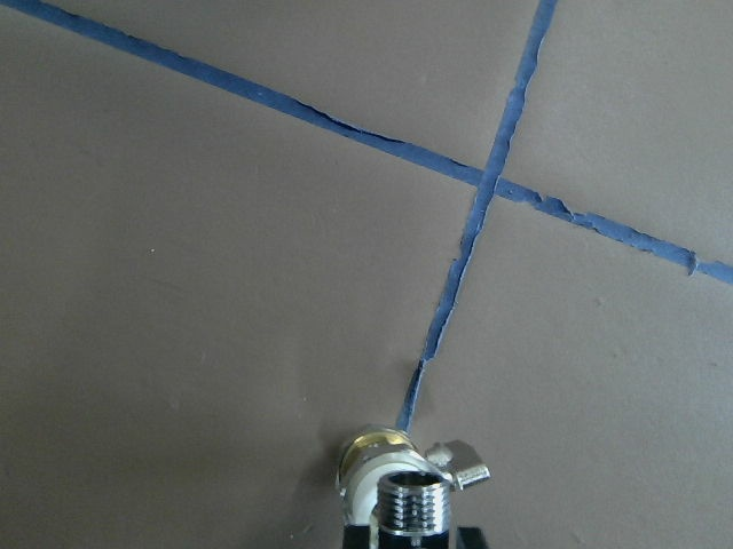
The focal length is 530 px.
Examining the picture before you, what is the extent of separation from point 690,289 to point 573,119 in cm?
11.8

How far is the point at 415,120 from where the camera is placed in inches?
11.72

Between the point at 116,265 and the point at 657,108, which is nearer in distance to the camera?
the point at 116,265

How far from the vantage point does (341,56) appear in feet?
0.979

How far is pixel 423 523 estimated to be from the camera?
15.2cm

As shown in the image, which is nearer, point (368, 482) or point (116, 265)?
point (368, 482)

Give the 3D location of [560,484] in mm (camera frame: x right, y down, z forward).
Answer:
(104, 114, 284)

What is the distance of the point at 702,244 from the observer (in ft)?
0.999

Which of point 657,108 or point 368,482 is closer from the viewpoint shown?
point 368,482

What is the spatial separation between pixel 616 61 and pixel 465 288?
16.4cm

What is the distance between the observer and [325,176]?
0.954ft

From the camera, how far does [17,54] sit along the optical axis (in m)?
0.284

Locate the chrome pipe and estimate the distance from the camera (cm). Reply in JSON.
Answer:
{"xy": [412, 503], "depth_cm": 15.3}

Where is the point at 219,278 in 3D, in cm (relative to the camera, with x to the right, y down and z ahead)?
(-7.9, 0.3, 28.1)

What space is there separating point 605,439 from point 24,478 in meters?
0.302

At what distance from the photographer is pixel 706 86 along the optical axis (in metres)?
0.315

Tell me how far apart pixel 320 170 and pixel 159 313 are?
0.374 ft

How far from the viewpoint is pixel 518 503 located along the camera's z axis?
0.281 metres
